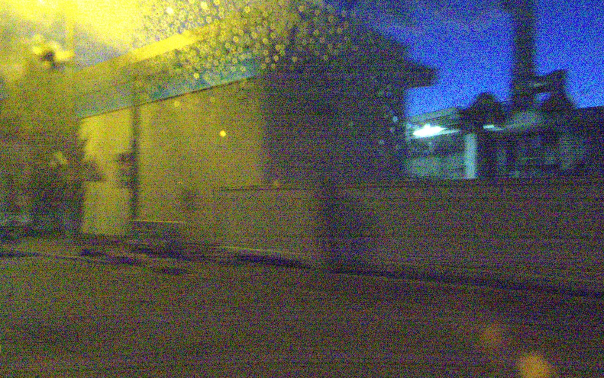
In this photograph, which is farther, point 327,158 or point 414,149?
point 414,149

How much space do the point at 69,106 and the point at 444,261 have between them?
1462 cm

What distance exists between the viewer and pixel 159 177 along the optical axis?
15.9 metres

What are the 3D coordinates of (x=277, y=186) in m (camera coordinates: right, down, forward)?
(-0.63, -0.07, 9.86)

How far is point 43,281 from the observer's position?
7.42m

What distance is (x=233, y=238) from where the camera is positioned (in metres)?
10.7

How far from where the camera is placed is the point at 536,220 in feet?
21.1

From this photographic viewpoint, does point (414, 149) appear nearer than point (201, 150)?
No

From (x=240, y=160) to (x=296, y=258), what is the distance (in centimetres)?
509

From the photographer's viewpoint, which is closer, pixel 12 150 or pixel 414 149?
pixel 12 150

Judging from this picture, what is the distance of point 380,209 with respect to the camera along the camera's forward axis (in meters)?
8.15

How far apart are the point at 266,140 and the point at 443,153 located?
27.9 meters

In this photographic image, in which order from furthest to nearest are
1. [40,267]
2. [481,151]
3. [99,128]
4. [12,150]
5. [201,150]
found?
[481,151] → [99,128] → [201,150] → [12,150] → [40,267]

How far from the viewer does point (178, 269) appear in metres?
8.65

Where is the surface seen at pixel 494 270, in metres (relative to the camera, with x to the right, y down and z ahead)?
(3.69, 1.49, 6.73)

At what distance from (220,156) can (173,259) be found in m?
4.73

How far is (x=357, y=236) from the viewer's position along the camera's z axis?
27.8ft

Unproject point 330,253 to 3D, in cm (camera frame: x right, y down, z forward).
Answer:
(70, 152, 883)

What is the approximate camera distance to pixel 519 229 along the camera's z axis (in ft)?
21.5

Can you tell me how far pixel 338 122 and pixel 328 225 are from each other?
560 centimetres

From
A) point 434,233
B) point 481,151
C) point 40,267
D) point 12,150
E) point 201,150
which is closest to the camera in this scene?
point 434,233

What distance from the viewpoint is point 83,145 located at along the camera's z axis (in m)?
19.6

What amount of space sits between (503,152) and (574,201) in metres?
20.0
